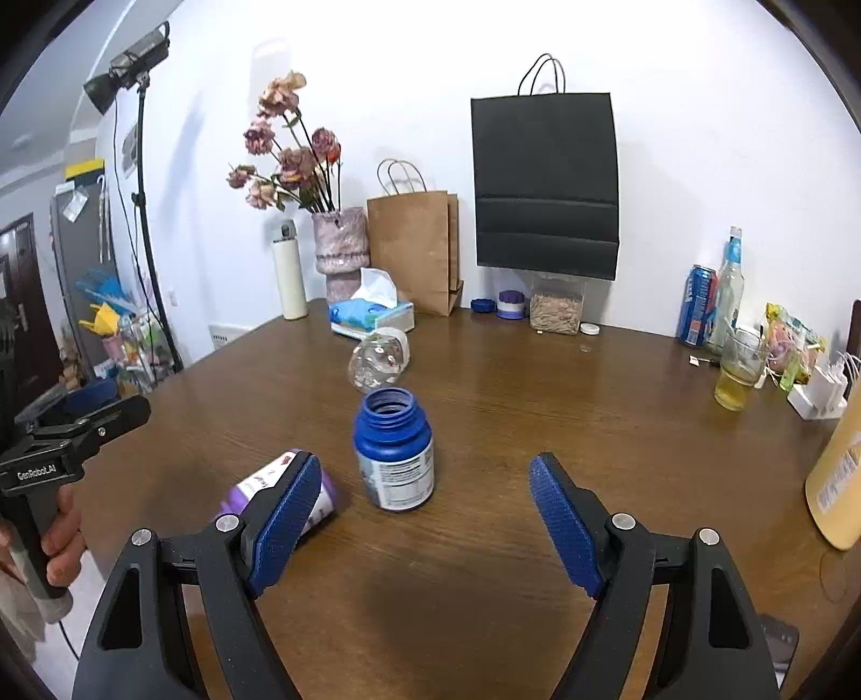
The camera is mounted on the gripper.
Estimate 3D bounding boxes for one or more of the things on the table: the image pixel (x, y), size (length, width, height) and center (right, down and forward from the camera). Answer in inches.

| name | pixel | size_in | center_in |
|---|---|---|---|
| blue plastic bottle | [392, 437] | [2.1, 2.1, 3.8] | [-1.2, 3.5, 10.0] |

